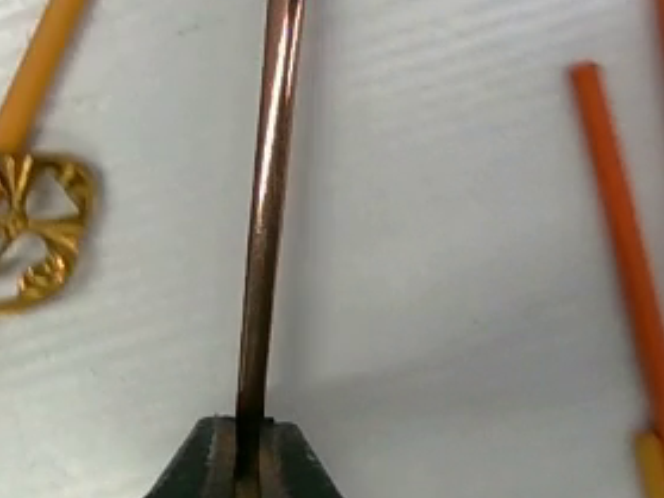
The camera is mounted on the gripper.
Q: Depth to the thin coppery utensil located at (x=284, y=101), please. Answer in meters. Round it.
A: ~0.15 meters
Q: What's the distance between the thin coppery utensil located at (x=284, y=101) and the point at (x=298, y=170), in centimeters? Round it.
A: ~1 centimeter
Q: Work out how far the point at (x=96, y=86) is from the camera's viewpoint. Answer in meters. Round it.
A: ~0.15 meters
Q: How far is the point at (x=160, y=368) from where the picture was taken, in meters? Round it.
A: ~0.15 meters
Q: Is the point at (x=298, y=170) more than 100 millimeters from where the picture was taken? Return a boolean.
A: true
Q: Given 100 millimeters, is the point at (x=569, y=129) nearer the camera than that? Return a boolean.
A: false
